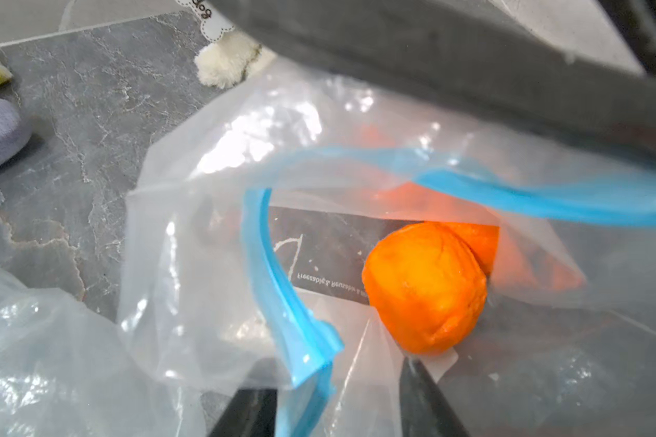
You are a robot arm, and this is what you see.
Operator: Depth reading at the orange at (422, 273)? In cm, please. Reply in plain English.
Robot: 17.7 cm, roughly.
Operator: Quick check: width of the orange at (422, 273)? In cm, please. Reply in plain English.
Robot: Probably around 6.0 cm.
